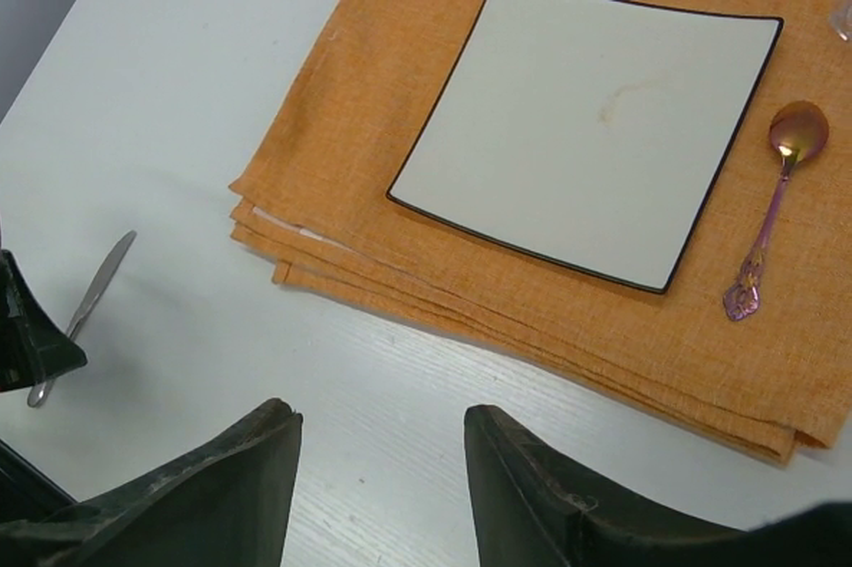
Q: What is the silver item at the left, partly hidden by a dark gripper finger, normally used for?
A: Cutting or spreading food
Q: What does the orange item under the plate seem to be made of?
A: Woven fabric
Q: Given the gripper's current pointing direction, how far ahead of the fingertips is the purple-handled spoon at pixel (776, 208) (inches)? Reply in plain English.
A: The purple-handled spoon at pixel (776, 208) is 9.0 inches ahead.
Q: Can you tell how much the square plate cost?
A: No, I can't tell the plate's price from this photo.
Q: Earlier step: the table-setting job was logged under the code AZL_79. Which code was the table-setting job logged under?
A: AZL_79
